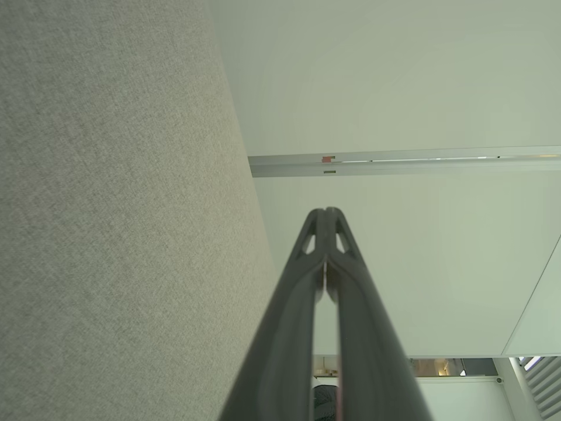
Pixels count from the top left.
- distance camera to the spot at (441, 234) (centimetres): 81.3
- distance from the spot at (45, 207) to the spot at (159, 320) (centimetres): 12.8
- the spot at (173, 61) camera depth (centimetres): 25.9
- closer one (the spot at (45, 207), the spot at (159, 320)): spot at (45, 207)
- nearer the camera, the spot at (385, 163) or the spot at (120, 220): spot at (120, 220)
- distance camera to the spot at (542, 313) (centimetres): 91.5
